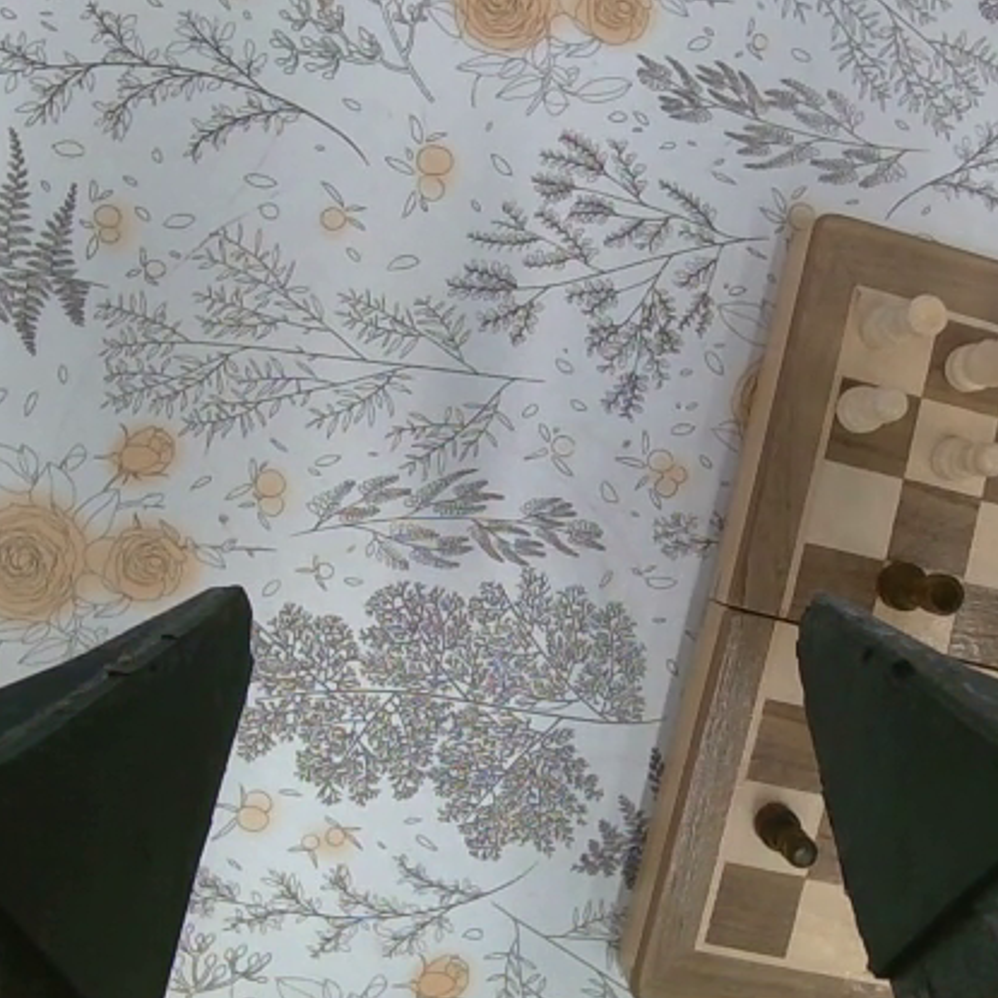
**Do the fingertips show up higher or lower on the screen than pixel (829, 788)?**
higher

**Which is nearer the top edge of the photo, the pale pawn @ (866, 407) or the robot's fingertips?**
the pale pawn @ (866, 407)

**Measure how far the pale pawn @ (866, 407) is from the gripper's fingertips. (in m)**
0.207 metres

